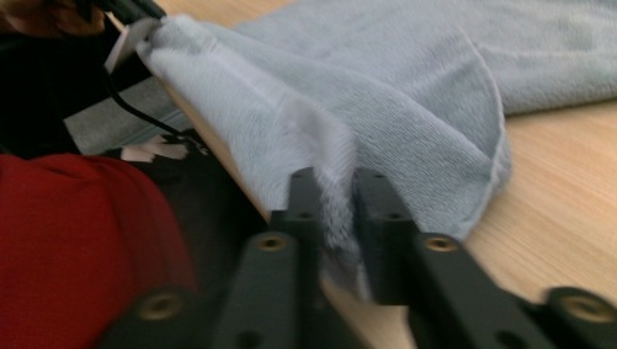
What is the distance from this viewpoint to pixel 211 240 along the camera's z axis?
253mm

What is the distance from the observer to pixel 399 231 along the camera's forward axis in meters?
0.074

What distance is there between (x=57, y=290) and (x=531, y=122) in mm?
301

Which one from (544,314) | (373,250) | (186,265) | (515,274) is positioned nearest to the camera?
(544,314)

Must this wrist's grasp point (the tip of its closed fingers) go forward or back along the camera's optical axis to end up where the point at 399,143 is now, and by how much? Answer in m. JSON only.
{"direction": "forward", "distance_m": 0.054}

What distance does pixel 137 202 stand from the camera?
25.0cm

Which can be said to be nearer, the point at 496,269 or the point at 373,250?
the point at 373,250

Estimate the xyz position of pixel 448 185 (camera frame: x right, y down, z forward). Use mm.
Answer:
(71, 6, 159)

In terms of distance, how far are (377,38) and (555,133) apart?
139 millimetres

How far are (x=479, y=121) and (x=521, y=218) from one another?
57mm

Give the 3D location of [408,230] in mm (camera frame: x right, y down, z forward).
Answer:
(24, 13, 75)

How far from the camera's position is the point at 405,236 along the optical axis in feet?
0.245

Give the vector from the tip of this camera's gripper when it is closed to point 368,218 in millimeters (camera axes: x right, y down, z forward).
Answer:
(6, 5, -33)

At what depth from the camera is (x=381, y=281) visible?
75 millimetres

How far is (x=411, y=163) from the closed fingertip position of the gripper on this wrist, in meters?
0.068

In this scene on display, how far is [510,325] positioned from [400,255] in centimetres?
2.9

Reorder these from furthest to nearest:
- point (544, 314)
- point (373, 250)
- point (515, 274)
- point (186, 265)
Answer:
1. point (186, 265)
2. point (515, 274)
3. point (373, 250)
4. point (544, 314)

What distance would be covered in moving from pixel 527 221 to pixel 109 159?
0.335 metres

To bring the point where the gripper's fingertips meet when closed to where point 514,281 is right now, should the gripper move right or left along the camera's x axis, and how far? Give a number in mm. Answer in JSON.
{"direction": "right", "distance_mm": 86}

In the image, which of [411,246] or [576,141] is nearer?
[411,246]

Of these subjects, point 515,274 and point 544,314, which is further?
point 515,274

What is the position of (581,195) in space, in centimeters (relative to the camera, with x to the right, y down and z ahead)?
(14.3, 1.1, 16.4)

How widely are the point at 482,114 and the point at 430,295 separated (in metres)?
0.154

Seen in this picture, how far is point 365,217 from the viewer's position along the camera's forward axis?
8.2cm

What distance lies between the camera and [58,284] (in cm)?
18.3

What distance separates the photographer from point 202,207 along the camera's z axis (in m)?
0.275

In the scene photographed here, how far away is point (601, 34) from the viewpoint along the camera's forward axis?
0.212 meters
